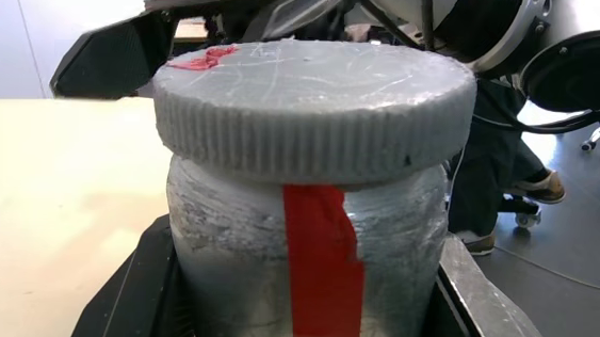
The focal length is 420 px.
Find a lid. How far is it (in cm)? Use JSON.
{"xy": [313, 99], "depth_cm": 5.5}
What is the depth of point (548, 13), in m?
0.24
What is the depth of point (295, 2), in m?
0.15
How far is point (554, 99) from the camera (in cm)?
25.5
